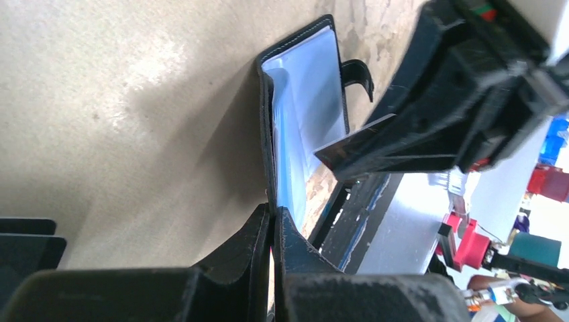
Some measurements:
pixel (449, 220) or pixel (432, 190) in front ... pixel (432, 190)
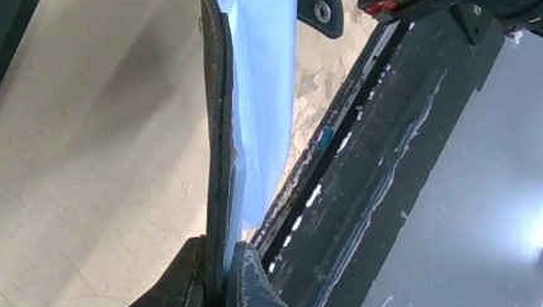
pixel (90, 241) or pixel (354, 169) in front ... pixel (90, 241)
